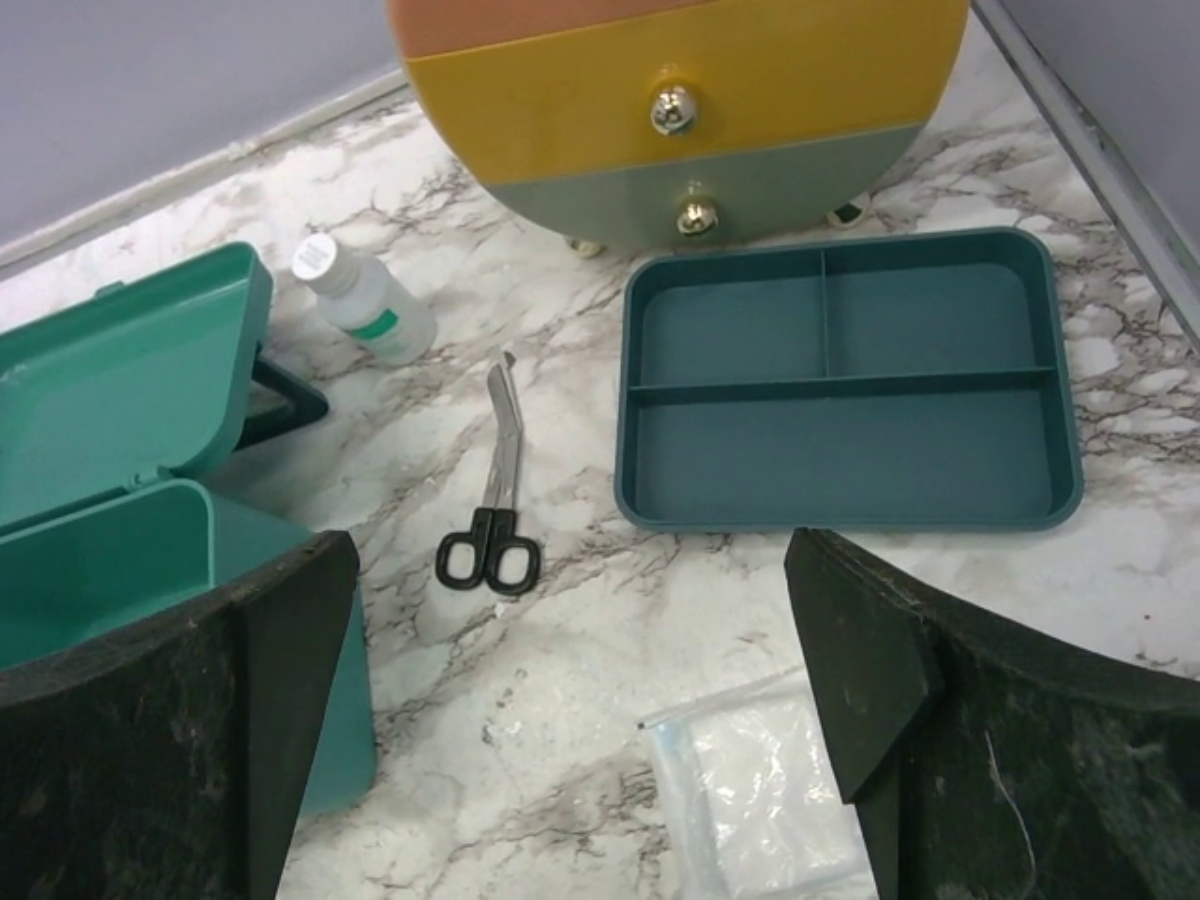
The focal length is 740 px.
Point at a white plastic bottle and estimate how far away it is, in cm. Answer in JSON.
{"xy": [364, 300], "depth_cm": 41.2}
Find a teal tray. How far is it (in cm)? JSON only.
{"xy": [876, 385], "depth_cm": 37.5}
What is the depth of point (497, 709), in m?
0.391
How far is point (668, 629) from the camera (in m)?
0.381
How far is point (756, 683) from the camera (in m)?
0.362
